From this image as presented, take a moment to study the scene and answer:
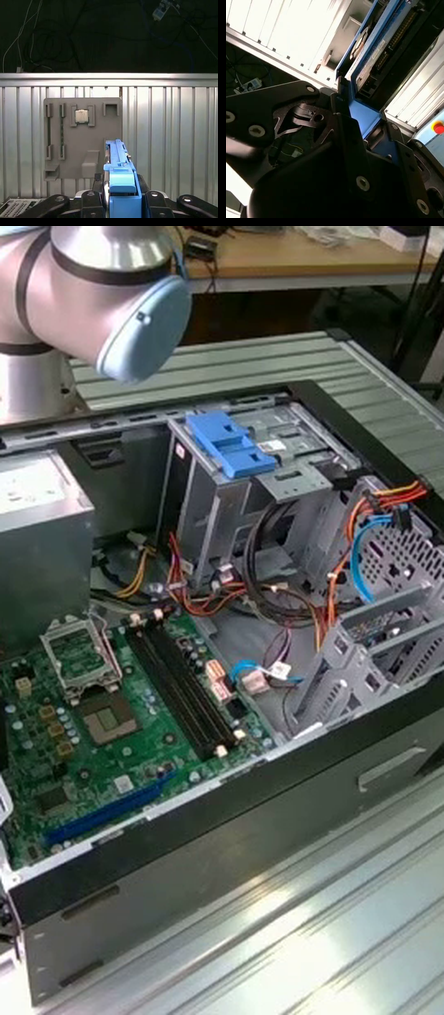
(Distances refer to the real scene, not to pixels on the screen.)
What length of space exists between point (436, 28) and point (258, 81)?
4.726 ft

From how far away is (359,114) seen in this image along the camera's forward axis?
131 millimetres

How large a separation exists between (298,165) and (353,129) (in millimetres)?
34

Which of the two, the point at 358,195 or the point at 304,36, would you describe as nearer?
the point at 358,195

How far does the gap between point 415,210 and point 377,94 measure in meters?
0.079

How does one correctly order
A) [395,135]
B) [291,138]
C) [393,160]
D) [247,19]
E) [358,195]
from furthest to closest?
[291,138]
[247,19]
[395,135]
[393,160]
[358,195]

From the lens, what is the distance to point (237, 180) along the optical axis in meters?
0.065

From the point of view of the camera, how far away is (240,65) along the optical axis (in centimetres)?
133.1

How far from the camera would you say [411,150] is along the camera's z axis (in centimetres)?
10.3

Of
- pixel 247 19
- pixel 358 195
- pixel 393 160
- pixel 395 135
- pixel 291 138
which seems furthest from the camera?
pixel 291 138

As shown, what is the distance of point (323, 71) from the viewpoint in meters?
0.483

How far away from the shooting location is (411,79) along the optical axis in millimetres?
482

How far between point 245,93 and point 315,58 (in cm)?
40.2

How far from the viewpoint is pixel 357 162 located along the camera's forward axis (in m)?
0.075

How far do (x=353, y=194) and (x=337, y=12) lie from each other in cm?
42.8

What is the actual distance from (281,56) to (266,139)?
0.440 meters

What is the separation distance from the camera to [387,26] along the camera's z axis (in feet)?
0.408

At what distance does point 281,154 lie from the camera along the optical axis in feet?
5.557

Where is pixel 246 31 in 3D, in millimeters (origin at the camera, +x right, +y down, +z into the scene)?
(-217, -189, 441)

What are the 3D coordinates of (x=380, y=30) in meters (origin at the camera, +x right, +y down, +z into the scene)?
(0.034, -0.059, 0.132)

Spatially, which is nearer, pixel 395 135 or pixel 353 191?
pixel 353 191

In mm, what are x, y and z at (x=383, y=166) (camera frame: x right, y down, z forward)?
(24, 28, 88)

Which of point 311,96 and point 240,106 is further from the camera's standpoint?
point 311,96
